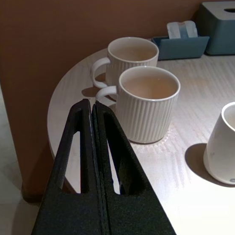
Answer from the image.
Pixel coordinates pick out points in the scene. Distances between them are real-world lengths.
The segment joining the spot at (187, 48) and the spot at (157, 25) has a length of 12.5 cm.
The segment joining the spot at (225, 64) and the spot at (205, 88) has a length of 12.3 cm.
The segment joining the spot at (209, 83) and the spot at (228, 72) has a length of 7.1 cm.
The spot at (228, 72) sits 66.6 cm from the camera.
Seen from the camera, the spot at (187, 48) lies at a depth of 67.5 cm.
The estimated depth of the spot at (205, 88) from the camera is 61.3 cm.
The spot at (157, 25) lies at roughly 75.0 cm from the camera.
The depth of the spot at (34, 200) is 111.1 cm.
